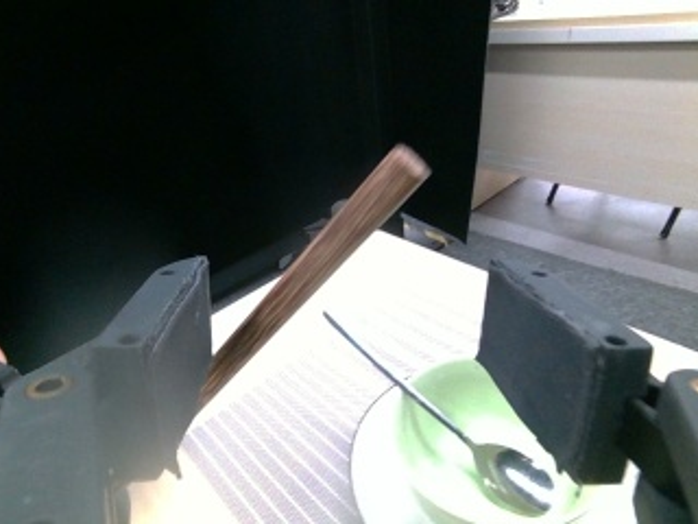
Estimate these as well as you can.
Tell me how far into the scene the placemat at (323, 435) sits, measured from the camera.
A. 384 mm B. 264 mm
A
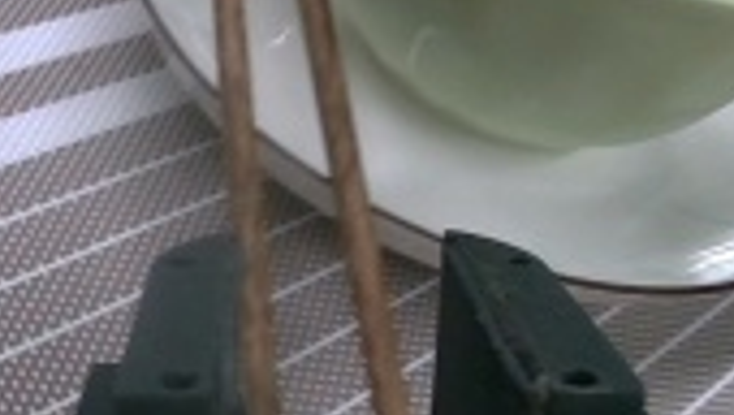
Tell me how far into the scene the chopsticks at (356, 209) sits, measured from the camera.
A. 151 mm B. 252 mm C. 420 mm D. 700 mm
A
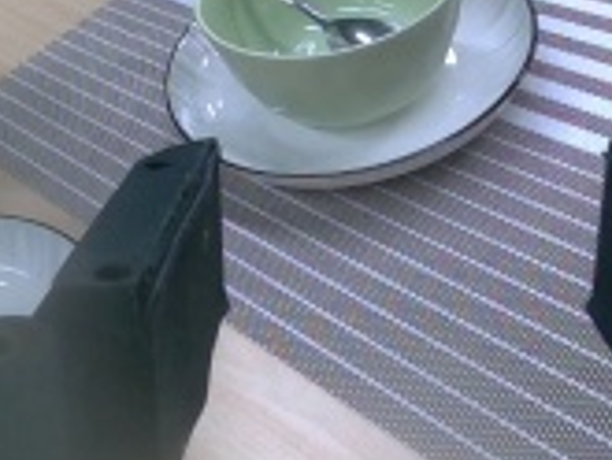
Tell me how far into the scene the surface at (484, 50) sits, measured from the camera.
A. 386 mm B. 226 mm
A
